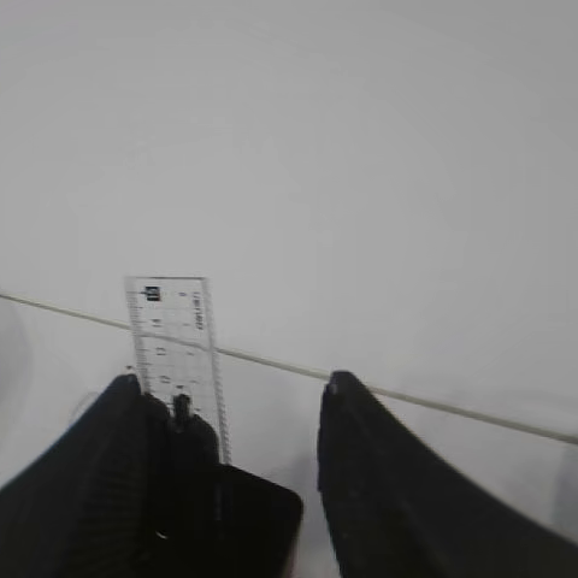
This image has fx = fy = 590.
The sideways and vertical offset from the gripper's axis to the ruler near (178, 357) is 0.015 m to the left and 0.029 m down.
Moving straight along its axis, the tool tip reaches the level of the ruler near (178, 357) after 0.057 m.
